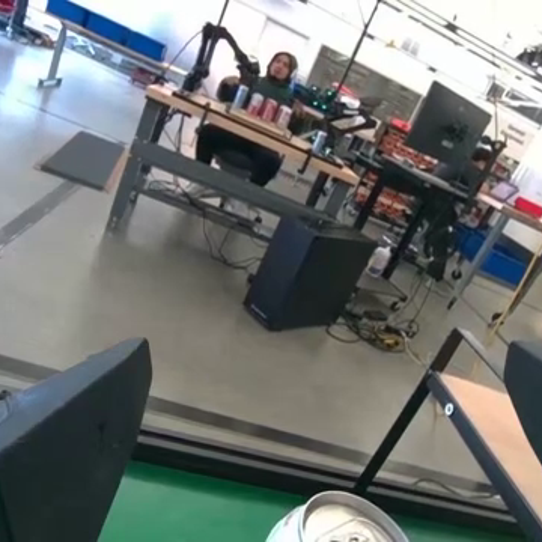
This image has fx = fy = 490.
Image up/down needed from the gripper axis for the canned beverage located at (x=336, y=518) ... Down.
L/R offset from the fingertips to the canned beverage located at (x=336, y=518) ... 2.7 centimeters right.
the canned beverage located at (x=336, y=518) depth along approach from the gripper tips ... 18.1 centimeters.
